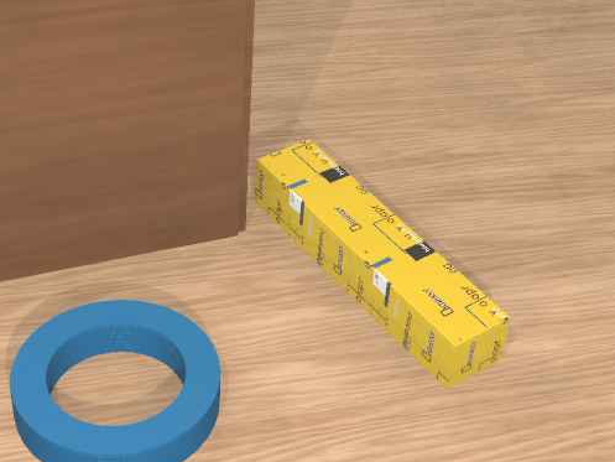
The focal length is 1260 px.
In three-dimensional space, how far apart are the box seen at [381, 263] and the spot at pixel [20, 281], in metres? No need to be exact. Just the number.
0.22
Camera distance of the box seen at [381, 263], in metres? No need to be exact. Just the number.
0.76
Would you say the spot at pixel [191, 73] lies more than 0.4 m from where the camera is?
yes
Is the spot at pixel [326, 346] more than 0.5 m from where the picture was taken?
yes
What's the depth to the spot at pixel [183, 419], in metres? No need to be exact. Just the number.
0.68
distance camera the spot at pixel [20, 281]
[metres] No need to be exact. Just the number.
0.78
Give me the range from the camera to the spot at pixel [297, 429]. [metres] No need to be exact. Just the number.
0.71
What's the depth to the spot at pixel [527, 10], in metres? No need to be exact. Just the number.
1.07
